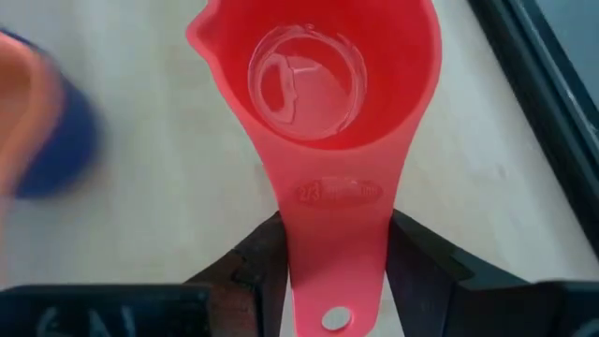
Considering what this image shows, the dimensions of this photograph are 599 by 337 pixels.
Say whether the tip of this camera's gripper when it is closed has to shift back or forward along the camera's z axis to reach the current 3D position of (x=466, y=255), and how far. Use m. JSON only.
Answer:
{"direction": "back", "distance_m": 0.039}

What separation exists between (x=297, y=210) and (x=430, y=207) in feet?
0.476

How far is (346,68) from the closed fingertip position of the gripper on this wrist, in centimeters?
6.2

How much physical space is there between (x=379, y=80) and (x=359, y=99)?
0.011m

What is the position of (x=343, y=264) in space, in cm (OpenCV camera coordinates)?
(1.5, 3.2, 10.3)

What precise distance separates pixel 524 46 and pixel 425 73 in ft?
0.641

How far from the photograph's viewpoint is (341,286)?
10.6 cm

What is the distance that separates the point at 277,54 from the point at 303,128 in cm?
3.1

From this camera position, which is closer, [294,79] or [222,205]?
[294,79]

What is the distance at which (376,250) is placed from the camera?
0.340 feet

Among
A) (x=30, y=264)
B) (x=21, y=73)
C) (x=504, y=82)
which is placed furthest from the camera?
(x=504, y=82)

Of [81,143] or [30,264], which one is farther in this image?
[81,143]

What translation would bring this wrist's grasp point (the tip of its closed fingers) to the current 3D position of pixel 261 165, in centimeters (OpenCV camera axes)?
(-3.8, -2.2, 10.0)

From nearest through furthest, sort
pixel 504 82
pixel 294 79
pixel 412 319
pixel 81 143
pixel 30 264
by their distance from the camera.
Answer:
pixel 412 319, pixel 294 79, pixel 30 264, pixel 81 143, pixel 504 82

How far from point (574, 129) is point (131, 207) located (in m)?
0.309

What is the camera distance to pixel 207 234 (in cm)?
19.4

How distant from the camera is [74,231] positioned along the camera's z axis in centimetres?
18.9

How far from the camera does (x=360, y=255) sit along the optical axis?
0.339 ft

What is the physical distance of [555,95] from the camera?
22.0 cm

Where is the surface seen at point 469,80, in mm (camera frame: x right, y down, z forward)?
(134, -72, 239)

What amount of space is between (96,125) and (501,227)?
0.289m

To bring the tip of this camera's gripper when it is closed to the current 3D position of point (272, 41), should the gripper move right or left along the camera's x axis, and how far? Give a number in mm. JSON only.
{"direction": "left", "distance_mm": 22}

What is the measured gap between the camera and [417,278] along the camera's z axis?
72mm

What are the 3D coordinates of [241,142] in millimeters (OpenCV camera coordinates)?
(-42, -20, 212)

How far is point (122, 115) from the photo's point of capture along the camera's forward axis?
212 mm

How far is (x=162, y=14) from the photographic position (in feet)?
0.774

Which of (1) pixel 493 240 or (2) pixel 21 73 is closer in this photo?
(2) pixel 21 73
